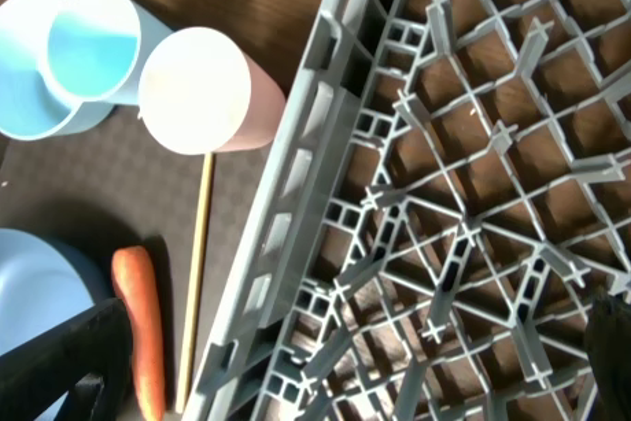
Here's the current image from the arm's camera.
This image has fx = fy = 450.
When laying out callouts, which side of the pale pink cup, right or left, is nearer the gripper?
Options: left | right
right

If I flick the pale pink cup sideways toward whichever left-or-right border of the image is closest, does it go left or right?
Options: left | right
left

